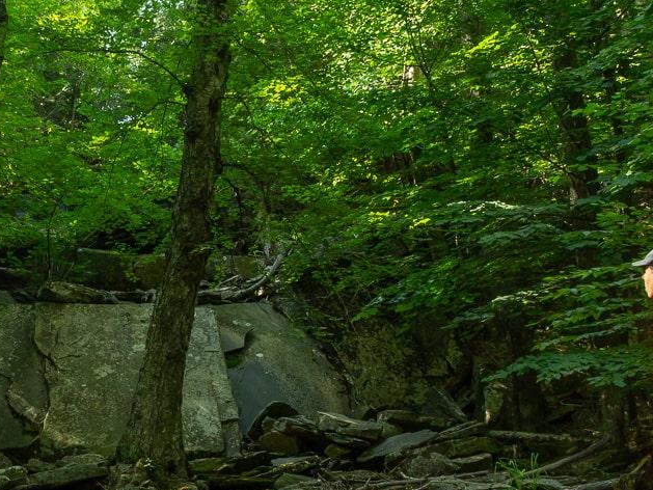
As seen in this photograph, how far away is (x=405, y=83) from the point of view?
10.9 meters

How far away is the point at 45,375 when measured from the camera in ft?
29.9

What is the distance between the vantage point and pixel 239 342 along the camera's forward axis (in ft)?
34.3

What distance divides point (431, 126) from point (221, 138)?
2496 mm

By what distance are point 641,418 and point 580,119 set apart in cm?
317

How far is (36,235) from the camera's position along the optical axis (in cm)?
1158

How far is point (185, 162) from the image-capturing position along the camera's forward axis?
729 cm

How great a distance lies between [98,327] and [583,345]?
619 centimetres

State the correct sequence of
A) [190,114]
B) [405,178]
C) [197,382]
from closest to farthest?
[190,114] → [197,382] → [405,178]

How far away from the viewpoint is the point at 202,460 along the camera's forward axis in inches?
316

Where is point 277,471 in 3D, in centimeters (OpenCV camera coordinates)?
(-51, 237, 751)

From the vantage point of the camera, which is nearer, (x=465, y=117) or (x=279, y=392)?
(x=465, y=117)

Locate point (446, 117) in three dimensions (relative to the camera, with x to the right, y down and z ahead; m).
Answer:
(1.27, -1.36, 7.96)

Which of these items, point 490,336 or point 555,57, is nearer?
point 555,57

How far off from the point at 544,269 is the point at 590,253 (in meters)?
1.31

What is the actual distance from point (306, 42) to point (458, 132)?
6.98 feet

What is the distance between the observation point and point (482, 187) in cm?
859

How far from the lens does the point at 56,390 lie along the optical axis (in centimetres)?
894

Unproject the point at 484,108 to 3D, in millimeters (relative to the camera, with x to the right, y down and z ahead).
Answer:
(1637, -1428, 7847)

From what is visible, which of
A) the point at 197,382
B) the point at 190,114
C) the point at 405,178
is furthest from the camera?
the point at 405,178

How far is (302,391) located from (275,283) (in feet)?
7.74

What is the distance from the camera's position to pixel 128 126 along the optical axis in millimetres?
8358
